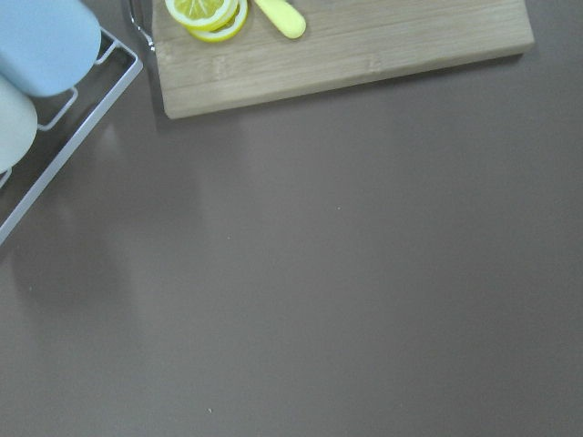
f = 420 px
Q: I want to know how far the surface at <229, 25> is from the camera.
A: 364 millimeters.
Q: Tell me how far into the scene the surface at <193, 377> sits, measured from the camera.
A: 361 millimeters.
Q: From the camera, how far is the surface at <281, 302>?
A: 367 millimeters.
